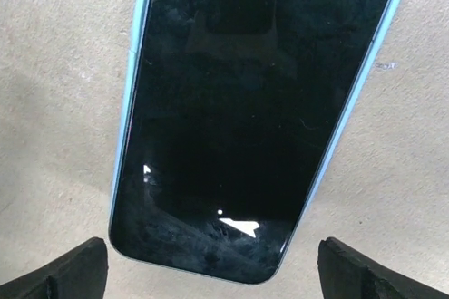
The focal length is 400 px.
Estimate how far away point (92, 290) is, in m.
0.132
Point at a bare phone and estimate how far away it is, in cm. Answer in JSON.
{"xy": [253, 52], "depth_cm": 12.5}
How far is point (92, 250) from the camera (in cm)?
13.1
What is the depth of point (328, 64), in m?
0.125
